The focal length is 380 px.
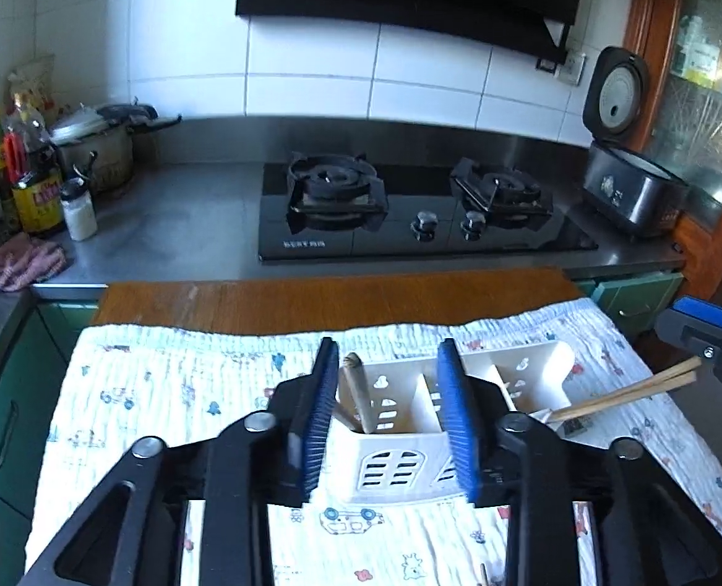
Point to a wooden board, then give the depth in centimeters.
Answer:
[322,300], 53.0 centimeters

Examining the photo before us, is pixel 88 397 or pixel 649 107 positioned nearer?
pixel 88 397

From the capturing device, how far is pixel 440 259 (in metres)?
0.663

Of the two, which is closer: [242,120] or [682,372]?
[682,372]

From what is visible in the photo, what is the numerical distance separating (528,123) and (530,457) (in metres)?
1.207

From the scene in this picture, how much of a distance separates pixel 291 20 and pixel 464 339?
0.815 m

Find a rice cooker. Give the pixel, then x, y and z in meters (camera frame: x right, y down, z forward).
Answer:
(625,176), at (0.682, -0.287, 0.778)

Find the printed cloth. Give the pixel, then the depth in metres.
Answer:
[149, 399], 0.364 metres

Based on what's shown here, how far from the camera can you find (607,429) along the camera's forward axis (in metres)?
0.372

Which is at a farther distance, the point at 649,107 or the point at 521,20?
the point at 649,107

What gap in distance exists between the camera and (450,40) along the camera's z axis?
32.51 inches

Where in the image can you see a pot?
(93, 145)

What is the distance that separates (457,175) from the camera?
0.928 meters

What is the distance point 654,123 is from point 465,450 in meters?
1.354

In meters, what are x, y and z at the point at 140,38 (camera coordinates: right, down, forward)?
(-0.568, -0.607, 0.672)

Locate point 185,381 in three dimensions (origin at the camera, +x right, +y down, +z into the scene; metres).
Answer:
(-0.198, 0.103, 0.392)

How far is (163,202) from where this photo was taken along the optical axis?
722mm

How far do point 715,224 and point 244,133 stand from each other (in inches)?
52.43

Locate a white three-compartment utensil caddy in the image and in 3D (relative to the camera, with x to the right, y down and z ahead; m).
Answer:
(421,442), at (0.037, 0.097, 0.230)

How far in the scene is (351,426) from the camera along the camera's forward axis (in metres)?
0.219

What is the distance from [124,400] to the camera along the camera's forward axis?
355mm

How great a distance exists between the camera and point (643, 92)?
2.689 ft

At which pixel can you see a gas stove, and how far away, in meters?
(415, 213), 0.783 meters
